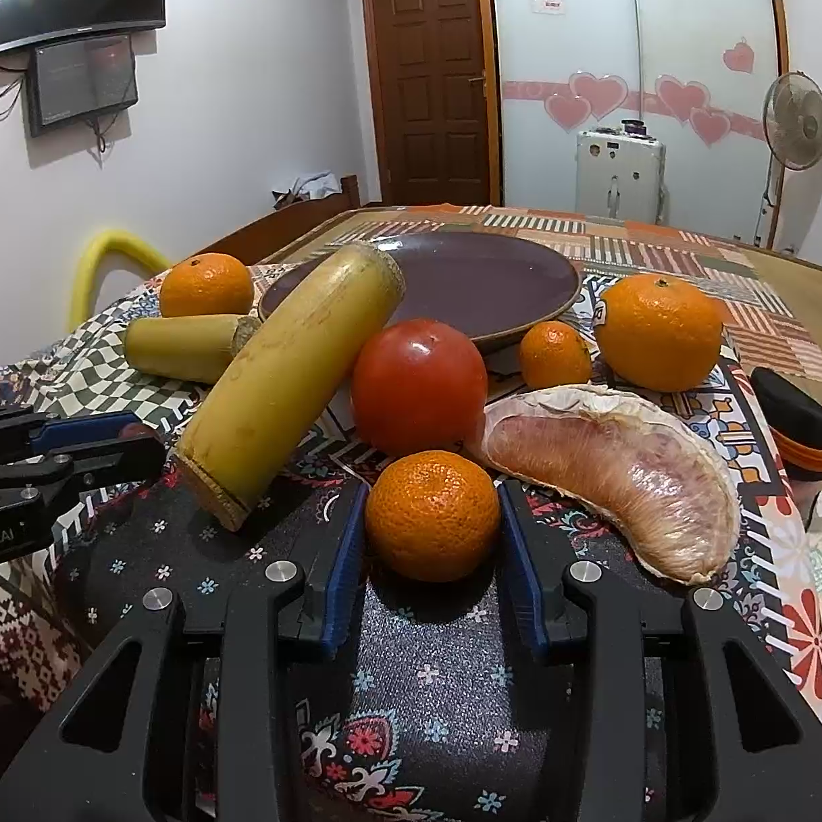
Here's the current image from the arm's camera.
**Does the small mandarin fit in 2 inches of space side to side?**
yep

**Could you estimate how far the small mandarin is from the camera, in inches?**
3.9 inches

